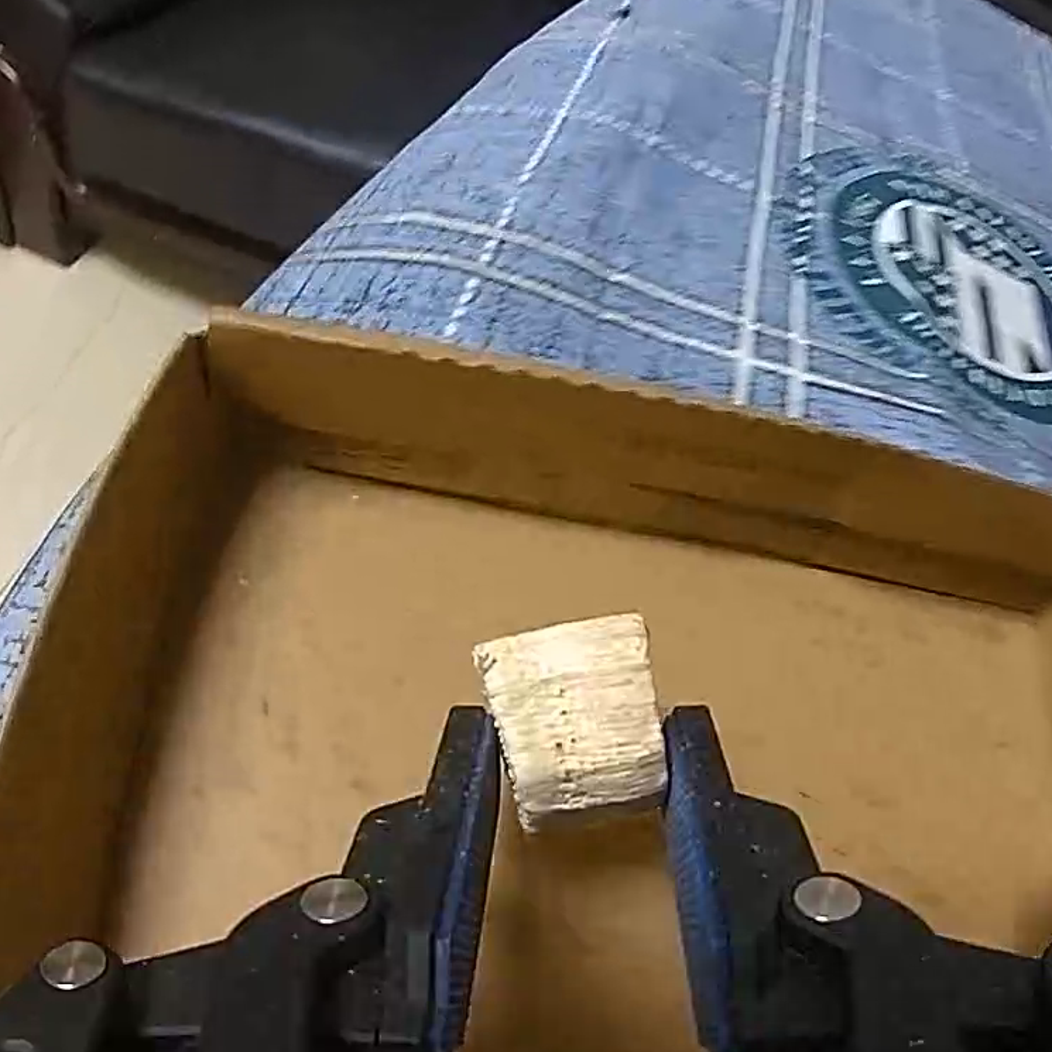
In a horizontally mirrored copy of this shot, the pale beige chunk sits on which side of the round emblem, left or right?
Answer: Right.
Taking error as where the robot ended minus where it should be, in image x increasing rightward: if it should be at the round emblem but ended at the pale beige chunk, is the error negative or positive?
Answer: Negative.
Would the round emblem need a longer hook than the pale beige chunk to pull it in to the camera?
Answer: Yes.
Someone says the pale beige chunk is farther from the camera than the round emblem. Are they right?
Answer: No.
